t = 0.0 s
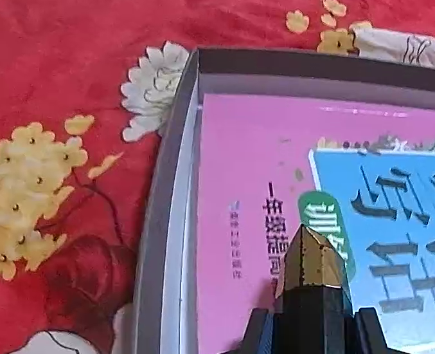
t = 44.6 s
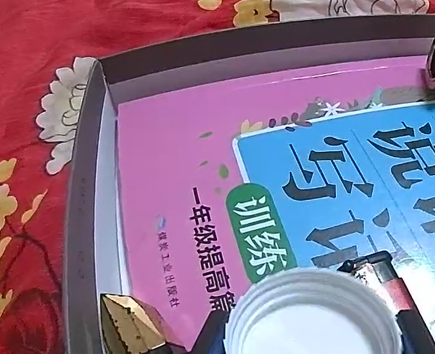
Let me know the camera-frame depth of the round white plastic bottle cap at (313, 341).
10.3 centimeters.
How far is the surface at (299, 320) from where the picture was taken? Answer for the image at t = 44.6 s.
10.9 centimeters.
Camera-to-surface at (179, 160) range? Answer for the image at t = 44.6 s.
18.8 centimeters.
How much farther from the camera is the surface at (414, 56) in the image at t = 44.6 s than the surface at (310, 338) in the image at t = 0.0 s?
12.8 centimeters.
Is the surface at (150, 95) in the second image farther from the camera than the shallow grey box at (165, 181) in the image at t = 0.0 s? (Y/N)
Y.
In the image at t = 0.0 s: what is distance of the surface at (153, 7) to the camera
32.7 centimeters.
